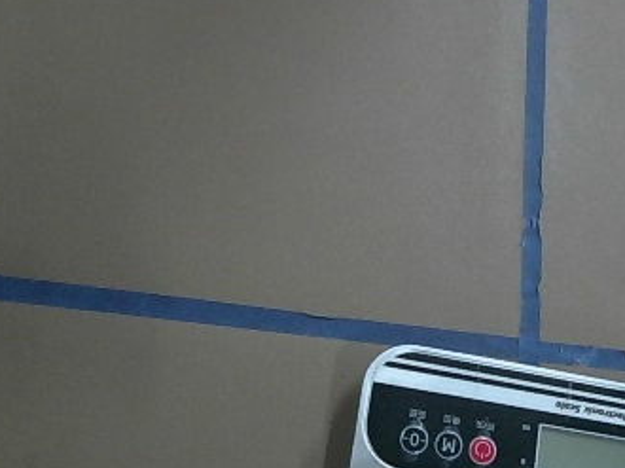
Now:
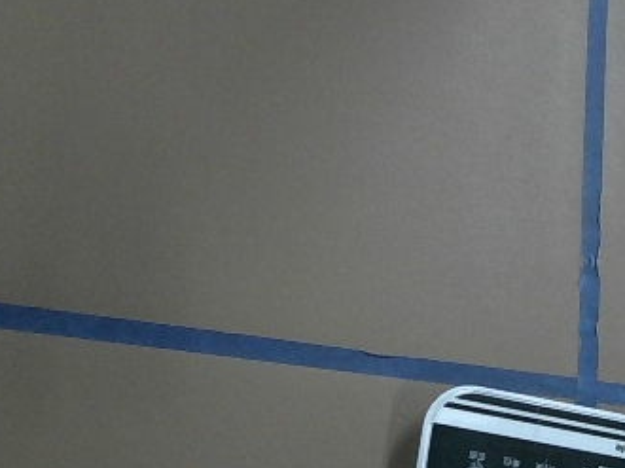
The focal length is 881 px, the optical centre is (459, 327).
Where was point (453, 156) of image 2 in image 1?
[393, 119]
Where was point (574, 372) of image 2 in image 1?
[516, 332]
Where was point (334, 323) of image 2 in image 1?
[274, 285]
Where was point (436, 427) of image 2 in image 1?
[376, 386]
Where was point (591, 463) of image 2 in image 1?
[532, 420]
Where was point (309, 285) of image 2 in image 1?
[248, 248]
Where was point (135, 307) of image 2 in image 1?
[71, 271]
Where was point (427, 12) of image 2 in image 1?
out of view
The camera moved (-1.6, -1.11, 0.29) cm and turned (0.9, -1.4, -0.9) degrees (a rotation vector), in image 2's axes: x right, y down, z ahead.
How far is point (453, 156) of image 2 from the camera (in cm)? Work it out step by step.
Same point in image 1: (393, 119)
Lens distortion: small
Without the rotation = (393, 119) rotated by (-0.9, 1.4, 0.9) degrees = (418, 133)
Shift in x = 418 - 453 = -35 px
Pixels from centre = 418 - 459 = -41 px
Depth = (focal length · move right - pixels from centre · move ahead) / shift = (881 · (-1.6) - (-41) · 0.29) / (-35) = (-1409.6 - (-11.89)) / (-35) = -1397.71 / (-35) = 39.9 cm
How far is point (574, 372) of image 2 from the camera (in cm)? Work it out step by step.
Same point in image 1: (516, 332)
Lens distortion: small
Without the rotation = (516, 332) rotated by (-0.9, 1.4, 0.9) degrees = (537, 347)
Shift in x = 537 - 574 = -37 px
Pixels from centre = 537 - 459 = 78 px
Depth = (focal length · move right - pixels from centre · move ahead) / shift = (881 · (-1.6) - 78 · 0.29) / (-37) = (-1409.6 - 22.62) / (-37) = -1432.22 / (-37) = 38.7 cm
